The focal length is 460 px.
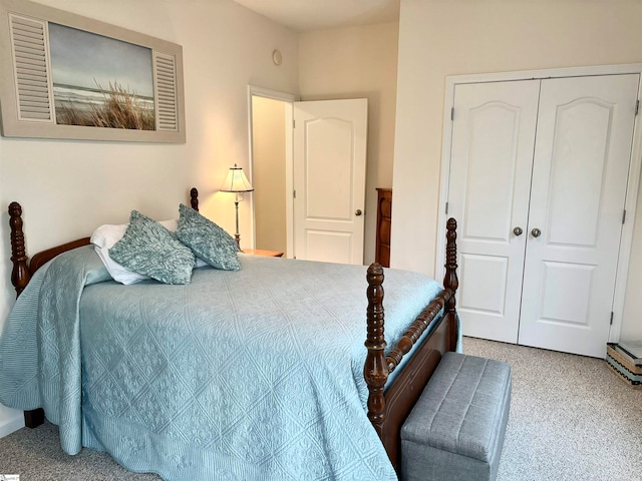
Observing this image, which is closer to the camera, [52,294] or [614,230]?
[52,294]

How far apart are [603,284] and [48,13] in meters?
3.98

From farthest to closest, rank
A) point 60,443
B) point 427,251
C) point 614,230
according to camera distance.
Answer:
point 427,251, point 614,230, point 60,443

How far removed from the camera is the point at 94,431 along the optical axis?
7.64 feet

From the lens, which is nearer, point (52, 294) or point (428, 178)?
point (52, 294)

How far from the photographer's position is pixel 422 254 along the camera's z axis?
3912 millimetres

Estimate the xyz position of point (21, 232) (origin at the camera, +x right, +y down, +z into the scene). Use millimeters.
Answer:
(-1562, -39, 2404)

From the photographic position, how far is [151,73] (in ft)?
10.4

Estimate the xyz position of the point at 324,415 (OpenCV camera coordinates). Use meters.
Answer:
(0.01, 0.64, 1.68)

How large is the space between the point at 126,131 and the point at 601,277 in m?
3.48

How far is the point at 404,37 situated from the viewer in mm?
3695

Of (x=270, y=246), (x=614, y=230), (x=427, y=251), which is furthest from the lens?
(x=270, y=246)

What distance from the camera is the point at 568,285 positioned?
349 centimetres

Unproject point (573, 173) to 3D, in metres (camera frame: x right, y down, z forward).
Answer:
(1.84, -0.49, 3.36)

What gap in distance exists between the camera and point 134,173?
3119 millimetres

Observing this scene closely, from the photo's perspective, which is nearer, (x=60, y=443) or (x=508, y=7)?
(x=60, y=443)

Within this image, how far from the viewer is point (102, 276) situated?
245 cm

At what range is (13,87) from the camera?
2365 mm

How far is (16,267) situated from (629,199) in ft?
12.7

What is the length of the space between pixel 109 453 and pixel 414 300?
1.69 meters

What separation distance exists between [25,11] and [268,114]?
3.21 m

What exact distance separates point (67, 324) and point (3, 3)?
1.63m

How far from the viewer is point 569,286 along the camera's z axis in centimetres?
348
